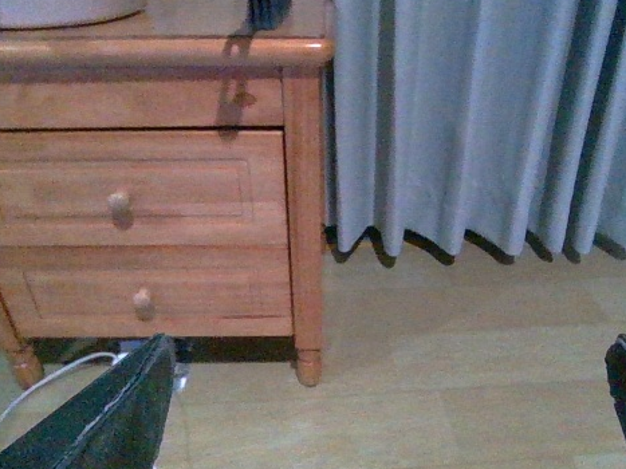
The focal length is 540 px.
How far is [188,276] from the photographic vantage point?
0.68 m

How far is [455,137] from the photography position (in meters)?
0.88

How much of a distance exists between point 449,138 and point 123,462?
873 mm

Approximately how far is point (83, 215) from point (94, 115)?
4.87 inches

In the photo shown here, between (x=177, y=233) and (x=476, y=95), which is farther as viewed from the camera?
(x=476, y=95)

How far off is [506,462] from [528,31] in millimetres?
633

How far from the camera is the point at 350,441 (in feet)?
2.38

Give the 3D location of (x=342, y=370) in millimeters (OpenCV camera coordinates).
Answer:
(48, 215, 843)

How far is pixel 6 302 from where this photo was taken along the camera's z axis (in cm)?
70.6

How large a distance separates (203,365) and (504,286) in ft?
1.89

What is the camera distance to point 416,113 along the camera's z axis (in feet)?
2.89

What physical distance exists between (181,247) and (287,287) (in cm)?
14.1

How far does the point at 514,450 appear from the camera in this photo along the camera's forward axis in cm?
70.0

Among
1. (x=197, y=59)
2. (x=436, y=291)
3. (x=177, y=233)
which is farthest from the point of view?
(x=436, y=291)

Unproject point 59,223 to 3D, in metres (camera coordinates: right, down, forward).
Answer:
(-0.294, -0.013, 0.636)

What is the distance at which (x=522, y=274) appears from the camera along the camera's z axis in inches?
40.70

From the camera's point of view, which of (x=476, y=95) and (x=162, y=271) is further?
(x=476, y=95)

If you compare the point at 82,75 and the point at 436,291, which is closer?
the point at 82,75

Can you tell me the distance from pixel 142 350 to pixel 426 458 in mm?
687

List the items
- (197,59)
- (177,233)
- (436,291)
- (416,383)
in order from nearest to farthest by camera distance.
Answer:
(197,59) → (177,233) → (416,383) → (436,291)

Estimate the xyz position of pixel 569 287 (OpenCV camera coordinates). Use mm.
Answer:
(492, 102, 995)

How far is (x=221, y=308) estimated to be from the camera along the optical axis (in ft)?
2.32

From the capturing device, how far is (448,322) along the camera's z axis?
0.93 meters
